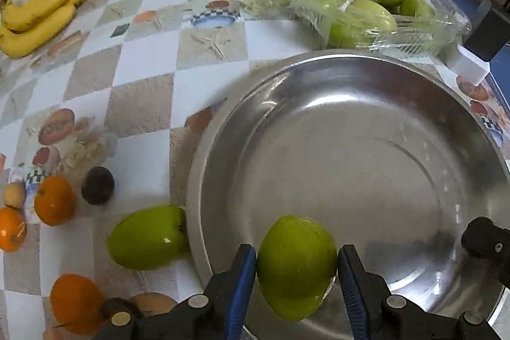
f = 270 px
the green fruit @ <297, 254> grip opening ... 3.8 cm.
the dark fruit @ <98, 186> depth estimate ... 14.6 cm.
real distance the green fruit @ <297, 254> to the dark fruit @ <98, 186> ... 14.2 cm.
